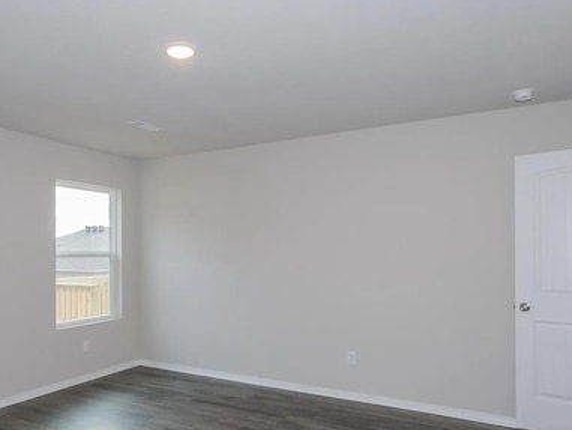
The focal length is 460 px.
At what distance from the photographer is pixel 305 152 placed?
472 centimetres

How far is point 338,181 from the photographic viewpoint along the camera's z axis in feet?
15.0

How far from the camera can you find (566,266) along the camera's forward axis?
361 cm

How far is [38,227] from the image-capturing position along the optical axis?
13.9 ft

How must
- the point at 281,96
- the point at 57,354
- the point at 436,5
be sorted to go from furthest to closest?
the point at 57,354 → the point at 281,96 → the point at 436,5

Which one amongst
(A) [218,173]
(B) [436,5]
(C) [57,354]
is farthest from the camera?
(A) [218,173]

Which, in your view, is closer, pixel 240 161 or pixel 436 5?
pixel 436 5

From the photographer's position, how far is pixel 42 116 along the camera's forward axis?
3.62m

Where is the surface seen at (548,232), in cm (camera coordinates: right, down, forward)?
(191, 14, 369)

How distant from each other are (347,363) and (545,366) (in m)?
1.56

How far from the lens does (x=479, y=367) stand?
3949 mm

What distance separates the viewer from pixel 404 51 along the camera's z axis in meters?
2.77

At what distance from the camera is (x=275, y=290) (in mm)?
4758

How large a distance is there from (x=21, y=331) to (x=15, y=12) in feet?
10.1

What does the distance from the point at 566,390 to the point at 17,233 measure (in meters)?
4.68

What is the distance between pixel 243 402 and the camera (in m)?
4.14

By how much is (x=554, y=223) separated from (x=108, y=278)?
4.39 meters

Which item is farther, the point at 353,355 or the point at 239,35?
the point at 353,355

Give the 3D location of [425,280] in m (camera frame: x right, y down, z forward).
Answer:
(1.19, 0.58, 4.17)

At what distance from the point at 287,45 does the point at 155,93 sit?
3.69ft

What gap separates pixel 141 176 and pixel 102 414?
2.91 meters

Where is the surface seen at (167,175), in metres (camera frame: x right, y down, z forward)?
(-1.44, -0.47, 5.42)

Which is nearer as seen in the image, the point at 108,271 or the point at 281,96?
the point at 281,96
